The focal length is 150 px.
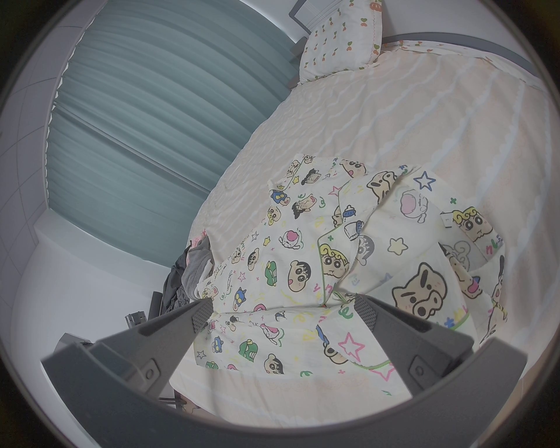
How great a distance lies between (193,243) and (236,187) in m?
0.377

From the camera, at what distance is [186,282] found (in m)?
0.481

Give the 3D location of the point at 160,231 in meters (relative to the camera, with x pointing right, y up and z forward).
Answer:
(-1.569, -0.087, 1.673)

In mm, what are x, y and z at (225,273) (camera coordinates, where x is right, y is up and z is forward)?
(-149, -135, 390)

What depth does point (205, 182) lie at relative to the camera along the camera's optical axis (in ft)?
4.936

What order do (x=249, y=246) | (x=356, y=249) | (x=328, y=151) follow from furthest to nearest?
(x=249, y=246)
(x=328, y=151)
(x=356, y=249)

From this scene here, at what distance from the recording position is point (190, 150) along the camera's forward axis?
1.256 meters

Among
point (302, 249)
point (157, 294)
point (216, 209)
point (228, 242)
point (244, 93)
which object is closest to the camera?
point (302, 249)

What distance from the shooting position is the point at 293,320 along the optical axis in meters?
0.183

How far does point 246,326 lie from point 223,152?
1514 millimetres

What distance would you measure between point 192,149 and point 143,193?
78.1 centimetres

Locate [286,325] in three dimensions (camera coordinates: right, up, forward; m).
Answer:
(0.010, -0.144, 0.192)

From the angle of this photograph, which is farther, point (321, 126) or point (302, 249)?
point (321, 126)

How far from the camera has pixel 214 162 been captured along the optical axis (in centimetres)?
139.8

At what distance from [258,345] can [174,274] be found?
70.9 cm

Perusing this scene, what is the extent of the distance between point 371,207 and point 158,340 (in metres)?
0.222

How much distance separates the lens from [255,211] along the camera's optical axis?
17.49 inches

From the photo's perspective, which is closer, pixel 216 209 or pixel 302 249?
pixel 302 249

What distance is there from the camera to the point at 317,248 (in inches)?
8.67

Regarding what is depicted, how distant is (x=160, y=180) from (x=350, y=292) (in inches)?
73.33

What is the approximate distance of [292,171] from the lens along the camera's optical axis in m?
0.377

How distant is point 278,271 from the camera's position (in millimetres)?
251

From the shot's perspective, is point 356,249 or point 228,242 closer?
point 356,249
